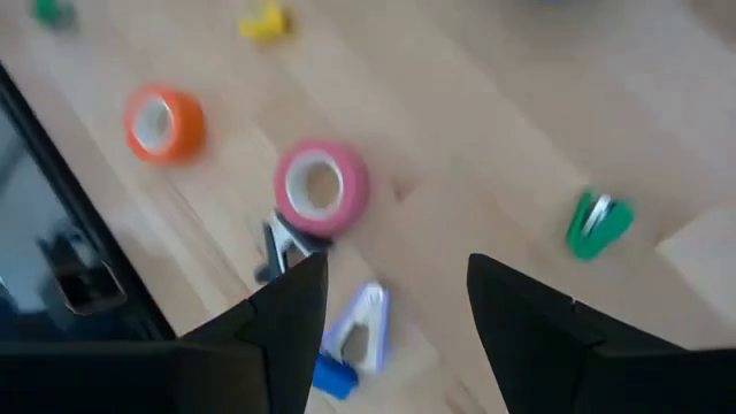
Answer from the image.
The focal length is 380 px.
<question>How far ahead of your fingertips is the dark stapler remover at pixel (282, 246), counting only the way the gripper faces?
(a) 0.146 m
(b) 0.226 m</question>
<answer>(a) 0.146 m</answer>
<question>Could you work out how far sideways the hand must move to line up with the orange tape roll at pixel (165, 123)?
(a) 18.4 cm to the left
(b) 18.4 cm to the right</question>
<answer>(a) 18.4 cm to the left</answer>
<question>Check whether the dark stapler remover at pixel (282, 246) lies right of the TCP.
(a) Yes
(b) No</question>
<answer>(b) No</answer>
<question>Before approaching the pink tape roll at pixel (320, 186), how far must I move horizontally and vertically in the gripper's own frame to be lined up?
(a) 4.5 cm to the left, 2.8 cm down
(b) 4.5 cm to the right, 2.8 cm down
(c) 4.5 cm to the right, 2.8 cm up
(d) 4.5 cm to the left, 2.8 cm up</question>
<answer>(a) 4.5 cm to the left, 2.8 cm down</answer>
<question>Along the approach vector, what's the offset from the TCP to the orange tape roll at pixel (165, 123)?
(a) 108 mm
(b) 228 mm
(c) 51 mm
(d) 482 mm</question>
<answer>(b) 228 mm</answer>
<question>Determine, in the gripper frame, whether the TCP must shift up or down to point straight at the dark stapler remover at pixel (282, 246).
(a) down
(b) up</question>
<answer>(a) down</answer>
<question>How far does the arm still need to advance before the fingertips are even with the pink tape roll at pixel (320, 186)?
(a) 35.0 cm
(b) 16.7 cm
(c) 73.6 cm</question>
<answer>(b) 16.7 cm</answer>
